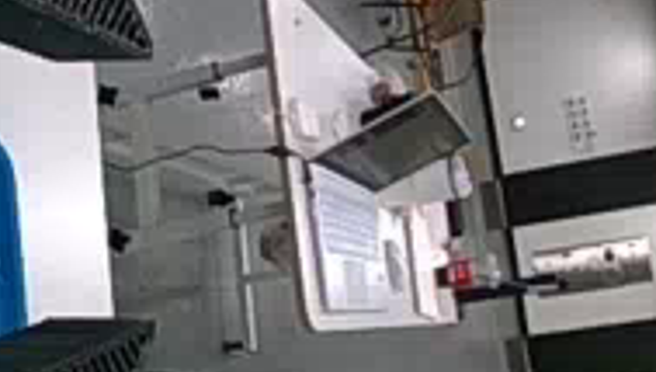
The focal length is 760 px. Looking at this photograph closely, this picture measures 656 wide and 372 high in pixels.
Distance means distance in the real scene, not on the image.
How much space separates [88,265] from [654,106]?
819.3cm

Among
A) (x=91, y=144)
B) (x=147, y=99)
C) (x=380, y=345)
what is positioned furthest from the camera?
(x=380, y=345)

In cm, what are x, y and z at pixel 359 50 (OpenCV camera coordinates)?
(19.4, -80.4, 448.2)

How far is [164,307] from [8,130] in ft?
5.294

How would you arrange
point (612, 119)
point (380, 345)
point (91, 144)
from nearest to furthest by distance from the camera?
point (91, 144) → point (380, 345) → point (612, 119)

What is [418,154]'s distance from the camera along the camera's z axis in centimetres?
142.2

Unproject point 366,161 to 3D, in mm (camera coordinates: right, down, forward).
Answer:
(70, -43, 1341)

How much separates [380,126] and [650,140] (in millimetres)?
7534

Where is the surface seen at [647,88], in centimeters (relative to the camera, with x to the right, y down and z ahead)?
(343.3, -104.7, 780.3)

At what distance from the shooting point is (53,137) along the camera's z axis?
0.567 m

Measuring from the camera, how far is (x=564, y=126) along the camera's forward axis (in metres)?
8.091

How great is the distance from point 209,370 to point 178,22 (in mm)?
1104

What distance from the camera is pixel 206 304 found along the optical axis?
2.295 metres

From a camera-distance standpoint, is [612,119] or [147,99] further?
[612,119]

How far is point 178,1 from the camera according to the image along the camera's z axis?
2.522 meters

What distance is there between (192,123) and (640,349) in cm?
756.6

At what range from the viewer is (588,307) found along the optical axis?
8.557 meters

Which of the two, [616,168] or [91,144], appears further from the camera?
[616,168]

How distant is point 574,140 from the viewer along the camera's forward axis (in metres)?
8.103

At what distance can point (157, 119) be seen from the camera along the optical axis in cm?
225.7

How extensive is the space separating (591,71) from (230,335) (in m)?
6.544

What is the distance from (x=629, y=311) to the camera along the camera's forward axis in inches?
331.29

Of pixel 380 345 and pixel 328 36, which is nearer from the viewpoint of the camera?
pixel 328 36
